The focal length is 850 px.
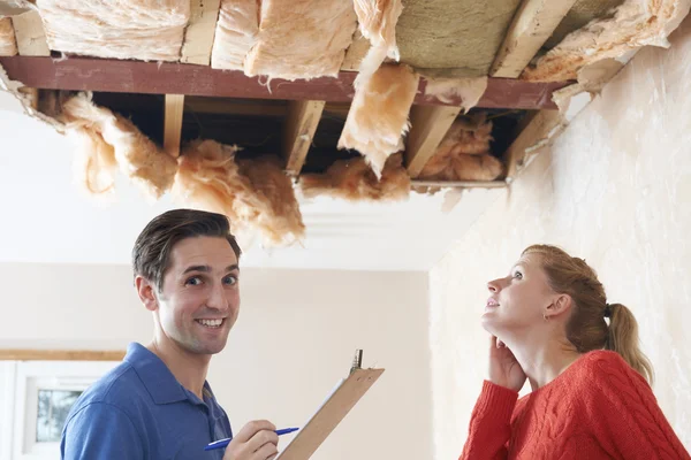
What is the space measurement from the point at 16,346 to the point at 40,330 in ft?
0.56

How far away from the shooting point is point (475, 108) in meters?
2.86

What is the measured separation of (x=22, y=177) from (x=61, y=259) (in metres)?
1.11

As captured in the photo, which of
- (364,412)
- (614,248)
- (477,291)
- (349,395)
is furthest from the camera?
(364,412)

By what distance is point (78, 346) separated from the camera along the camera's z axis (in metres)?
4.23

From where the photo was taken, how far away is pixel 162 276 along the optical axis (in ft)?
4.86

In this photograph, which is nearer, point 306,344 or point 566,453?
point 566,453

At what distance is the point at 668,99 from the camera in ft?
6.70

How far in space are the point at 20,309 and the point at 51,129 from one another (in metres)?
1.74

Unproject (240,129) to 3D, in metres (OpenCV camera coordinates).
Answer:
(-0.38, -0.36, 3.04)

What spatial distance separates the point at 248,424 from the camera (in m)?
1.39

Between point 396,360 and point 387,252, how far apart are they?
0.61 m

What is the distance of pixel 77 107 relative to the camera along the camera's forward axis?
245cm

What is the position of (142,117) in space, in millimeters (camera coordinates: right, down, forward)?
(-676, -373, 2814)

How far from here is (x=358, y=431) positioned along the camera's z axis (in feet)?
13.9

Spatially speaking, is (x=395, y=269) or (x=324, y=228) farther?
(x=395, y=269)

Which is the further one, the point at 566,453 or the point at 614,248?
the point at 614,248

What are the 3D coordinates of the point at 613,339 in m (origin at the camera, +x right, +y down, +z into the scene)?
(0.57, 0.23, 1.80)

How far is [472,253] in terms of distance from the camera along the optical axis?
371 centimetres

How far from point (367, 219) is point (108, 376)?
234 centimetres

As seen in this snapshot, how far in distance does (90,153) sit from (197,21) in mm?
878

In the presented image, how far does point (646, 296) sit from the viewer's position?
2139 millimetres

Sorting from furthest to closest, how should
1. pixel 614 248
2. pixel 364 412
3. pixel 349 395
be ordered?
pixel 364 412 > pixel 614 248 > pixel 349 395
